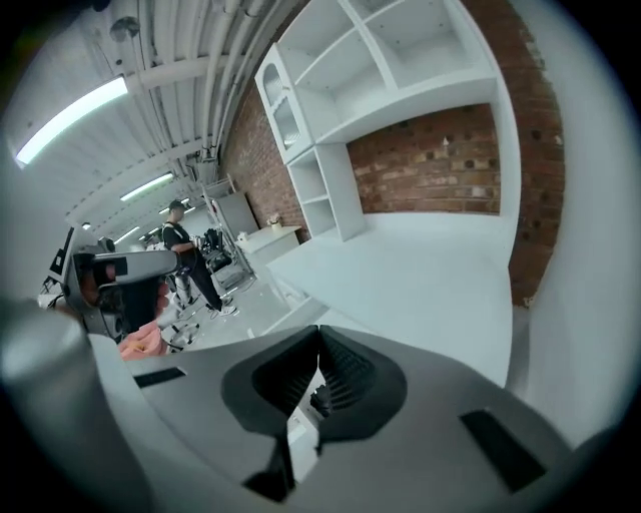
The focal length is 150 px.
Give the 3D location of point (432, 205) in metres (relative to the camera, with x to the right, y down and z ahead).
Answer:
(0.556, -0.243, 0.643)

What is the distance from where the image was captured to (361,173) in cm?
84.7

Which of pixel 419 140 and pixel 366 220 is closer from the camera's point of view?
pixel 419 140

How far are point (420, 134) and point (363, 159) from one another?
34.7 cm

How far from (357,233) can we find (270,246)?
93.6 centimetres

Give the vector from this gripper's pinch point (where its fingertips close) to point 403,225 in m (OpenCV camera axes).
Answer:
(0.429, -0.199, 0.613)

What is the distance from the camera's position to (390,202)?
0.811 meters

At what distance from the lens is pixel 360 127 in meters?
0.512

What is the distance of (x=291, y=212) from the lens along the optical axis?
1.710 meters

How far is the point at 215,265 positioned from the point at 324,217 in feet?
7.870

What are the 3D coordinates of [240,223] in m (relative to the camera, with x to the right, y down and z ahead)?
(-1.493, -0.560, 2.585)

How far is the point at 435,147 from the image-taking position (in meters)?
0.495

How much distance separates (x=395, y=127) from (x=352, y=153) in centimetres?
30.2

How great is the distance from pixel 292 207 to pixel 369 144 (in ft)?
3.601

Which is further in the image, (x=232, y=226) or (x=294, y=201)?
(x=232, y=226)

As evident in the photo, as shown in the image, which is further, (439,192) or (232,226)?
(232,226)

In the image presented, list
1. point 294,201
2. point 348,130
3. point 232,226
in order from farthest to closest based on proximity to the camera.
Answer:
point 232,226
point 294,201
point 348,130

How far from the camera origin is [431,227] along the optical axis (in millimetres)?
613

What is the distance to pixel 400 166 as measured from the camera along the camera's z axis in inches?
26.07

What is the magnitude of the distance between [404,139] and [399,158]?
0.098m

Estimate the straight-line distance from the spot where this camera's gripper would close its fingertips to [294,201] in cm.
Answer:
158.8

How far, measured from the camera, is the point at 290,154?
0.738 m

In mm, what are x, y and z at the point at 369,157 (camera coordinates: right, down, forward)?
(270, -547, 754)

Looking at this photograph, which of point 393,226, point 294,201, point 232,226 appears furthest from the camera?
point 232,226

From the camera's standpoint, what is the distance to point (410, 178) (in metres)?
0.659

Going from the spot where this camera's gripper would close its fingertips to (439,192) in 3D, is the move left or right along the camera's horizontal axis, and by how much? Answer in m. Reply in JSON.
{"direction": "right", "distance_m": 0.569}
